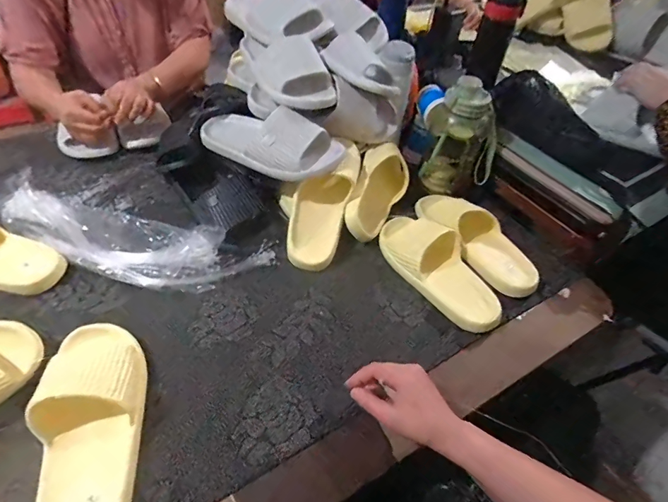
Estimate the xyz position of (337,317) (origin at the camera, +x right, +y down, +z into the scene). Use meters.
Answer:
(0.005, 0.100, 0.605)

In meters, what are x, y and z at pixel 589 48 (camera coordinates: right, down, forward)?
(0.702, -0.555, 1.108)

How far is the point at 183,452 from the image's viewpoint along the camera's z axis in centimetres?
45.5

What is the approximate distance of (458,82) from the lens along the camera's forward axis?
0.690m

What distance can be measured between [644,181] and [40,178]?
105.9 centimetres

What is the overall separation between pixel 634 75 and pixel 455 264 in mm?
521

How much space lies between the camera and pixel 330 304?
0.617 m

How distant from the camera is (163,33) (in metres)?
1.021

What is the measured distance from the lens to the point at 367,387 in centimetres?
48.2

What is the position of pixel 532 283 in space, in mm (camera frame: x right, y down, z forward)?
(318, 51, 646)

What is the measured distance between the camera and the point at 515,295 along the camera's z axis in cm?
63.5

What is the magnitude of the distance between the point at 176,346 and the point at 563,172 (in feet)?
2.260

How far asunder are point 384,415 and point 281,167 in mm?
398

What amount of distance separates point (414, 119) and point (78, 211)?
0.659 m

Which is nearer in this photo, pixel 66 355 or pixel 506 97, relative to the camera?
pixel 66 355

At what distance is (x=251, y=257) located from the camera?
0.659 m

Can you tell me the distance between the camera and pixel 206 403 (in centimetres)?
49.8

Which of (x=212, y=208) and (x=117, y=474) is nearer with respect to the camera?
(x=117, y=474)

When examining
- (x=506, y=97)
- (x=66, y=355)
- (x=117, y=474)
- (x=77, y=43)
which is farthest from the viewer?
(x=77, y=43)

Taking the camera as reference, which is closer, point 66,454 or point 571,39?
point 66,454

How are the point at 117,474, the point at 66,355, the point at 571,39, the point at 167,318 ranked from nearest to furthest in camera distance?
the point at 117,474 < the point at 66,355 < the point at 167,318 < the point at 571,39

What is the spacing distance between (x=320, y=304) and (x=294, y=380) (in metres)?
0.128

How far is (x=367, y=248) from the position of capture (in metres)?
0.693
